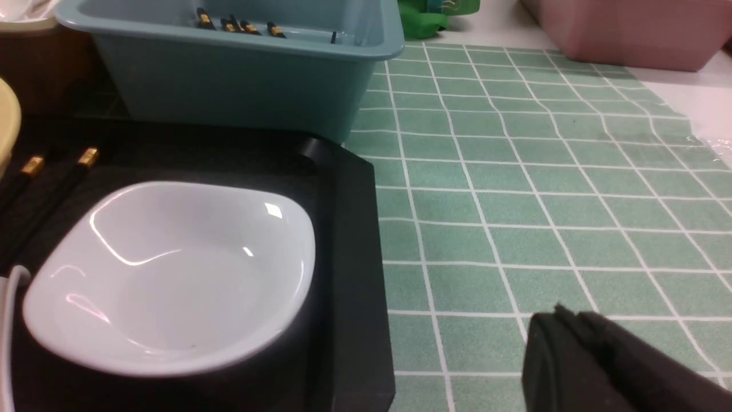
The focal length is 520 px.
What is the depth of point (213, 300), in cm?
28.0
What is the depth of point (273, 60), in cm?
34.8
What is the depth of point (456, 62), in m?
0.594
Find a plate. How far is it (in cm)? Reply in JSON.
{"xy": [171, 269], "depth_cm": 29.4}
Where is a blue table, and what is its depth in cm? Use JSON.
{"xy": [515, 199], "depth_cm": 39.1}
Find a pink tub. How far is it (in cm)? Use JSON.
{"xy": [629, 28], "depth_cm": 59.8}
